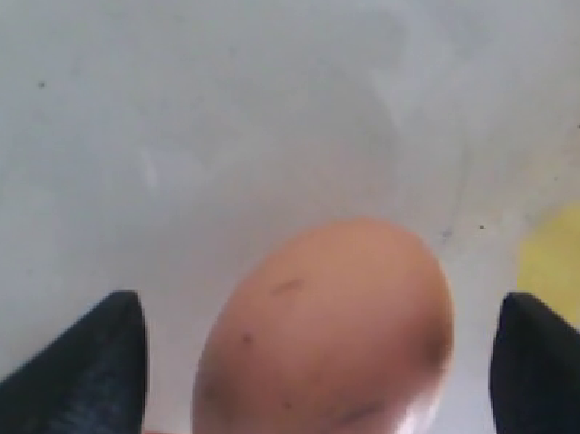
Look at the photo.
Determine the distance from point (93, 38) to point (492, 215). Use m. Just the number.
0.091
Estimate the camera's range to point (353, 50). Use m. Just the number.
0.136
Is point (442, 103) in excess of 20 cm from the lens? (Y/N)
N
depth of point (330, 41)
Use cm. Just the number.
13.4
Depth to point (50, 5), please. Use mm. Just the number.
124
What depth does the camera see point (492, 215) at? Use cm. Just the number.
15.9
